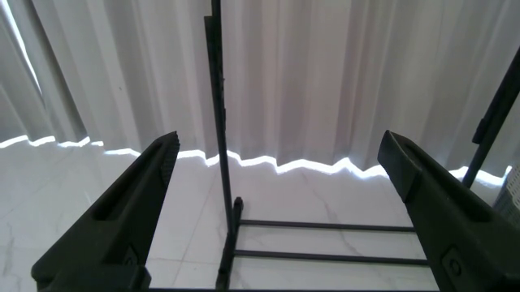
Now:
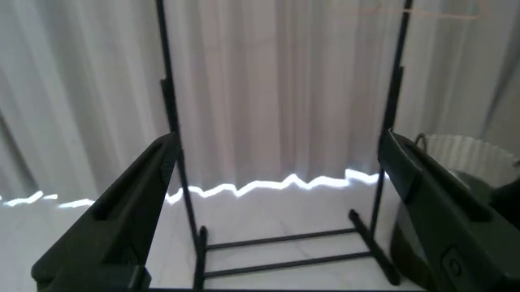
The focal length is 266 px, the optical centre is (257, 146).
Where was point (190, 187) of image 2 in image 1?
[228, 152]
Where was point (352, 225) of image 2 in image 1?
[411, 224]
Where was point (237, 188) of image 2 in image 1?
[279, 164]
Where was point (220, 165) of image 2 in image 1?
[263, 133]
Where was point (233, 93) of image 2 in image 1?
[291, 52]
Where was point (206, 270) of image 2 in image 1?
[237, 247]
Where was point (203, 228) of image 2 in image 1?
[238, 199]
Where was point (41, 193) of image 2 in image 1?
[88, 139]
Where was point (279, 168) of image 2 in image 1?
[332, 148]
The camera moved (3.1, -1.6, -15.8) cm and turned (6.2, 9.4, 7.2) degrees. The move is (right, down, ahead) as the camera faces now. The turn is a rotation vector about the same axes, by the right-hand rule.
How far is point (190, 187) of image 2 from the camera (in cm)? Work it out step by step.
In image 1: (228, 152)
Lens distortion: small
With the camera's turn undone = (228, 152) rotated by (-6.2, -9.4, -7.2) degrees = (185, 188)
Shift in x = 185 - 190 = -5 px, too small to triangulate
Depth ~ 152.0 cm
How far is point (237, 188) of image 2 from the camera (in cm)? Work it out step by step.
In image 1: (279, 164)
Lens distortion: small
With the camera's turn undone = (279, 164) rotated by (-6.2, -9.4, -7.2) degrees = (239, 193)
Shift in y = 193 - 188 = 5 px, too small to triangulate
Depth ~ 151.7 cm
